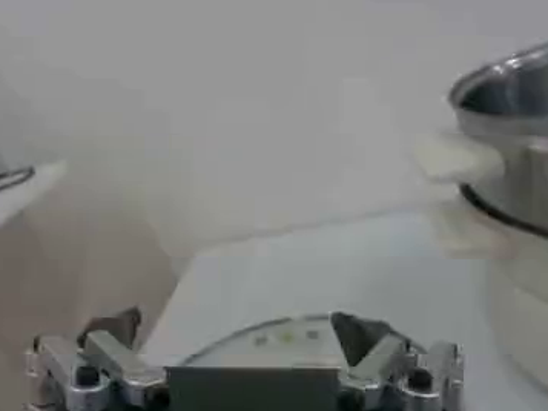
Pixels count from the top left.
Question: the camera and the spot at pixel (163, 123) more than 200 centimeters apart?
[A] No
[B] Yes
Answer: A

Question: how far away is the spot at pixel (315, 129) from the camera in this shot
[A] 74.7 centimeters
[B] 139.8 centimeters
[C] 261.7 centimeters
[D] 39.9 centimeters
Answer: A

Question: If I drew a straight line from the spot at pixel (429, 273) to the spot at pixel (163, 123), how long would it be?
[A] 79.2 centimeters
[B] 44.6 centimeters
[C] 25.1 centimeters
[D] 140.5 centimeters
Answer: B

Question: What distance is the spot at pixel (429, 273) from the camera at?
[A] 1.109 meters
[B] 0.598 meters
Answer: B

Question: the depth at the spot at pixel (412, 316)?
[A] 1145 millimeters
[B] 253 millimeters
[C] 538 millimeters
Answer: C

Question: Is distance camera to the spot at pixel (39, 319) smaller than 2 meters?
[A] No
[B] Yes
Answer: B

